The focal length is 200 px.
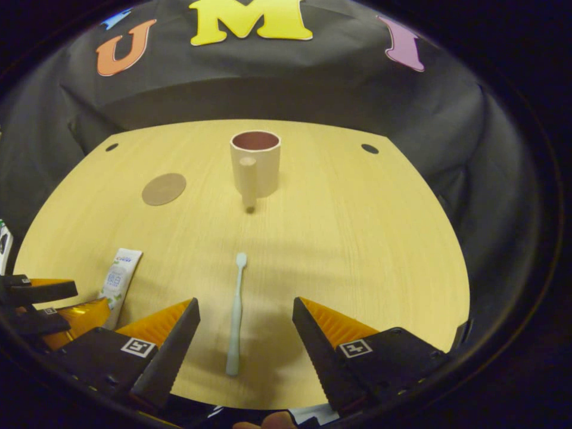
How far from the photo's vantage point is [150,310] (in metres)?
0.174

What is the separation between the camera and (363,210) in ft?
1.117

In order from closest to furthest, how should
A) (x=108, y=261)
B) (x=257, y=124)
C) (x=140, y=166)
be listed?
(x=108, y=261) → (x=140, y=166) → (x=257, y=124)

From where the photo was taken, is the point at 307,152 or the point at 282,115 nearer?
the point at 307,152

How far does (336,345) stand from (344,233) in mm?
237

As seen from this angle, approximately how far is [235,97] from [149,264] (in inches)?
22.60

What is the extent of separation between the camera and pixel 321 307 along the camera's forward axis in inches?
5.09

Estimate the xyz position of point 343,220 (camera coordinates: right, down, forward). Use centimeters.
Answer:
(10.0, 1.0, 31.8)

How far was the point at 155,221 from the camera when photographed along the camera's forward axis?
0.266 metres

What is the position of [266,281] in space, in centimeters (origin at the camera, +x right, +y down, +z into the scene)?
(-2.3, 9.9, 23.4)

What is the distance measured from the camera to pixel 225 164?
382 mm

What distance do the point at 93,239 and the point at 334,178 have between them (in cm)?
51.1

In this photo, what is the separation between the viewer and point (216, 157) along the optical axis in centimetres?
39.6

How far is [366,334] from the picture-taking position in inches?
3.33

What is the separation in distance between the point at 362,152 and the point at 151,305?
607 millimetres

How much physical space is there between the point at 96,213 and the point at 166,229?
0.675 ft

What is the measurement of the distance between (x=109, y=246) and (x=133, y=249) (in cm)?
5.8

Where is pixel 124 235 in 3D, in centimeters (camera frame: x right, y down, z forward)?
(-27.4, 3.9, 23.8)

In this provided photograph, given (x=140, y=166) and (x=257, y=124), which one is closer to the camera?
(x=140, y=166)

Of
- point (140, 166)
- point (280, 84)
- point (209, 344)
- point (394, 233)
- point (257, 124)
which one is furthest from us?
point (257, 124)

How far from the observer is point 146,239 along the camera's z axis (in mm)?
242

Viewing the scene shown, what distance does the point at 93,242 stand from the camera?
210mm
